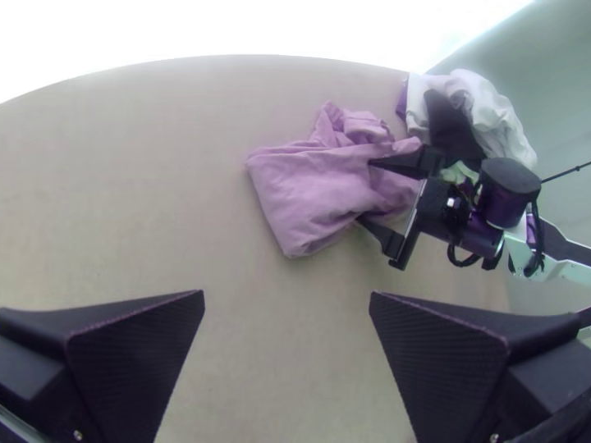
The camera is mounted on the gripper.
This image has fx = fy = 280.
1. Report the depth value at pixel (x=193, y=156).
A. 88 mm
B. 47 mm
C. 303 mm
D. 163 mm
C
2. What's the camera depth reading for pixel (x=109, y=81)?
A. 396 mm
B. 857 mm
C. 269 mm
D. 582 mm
C
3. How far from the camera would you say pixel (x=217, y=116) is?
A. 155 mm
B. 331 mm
B
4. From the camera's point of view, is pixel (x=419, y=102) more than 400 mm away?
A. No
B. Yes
B
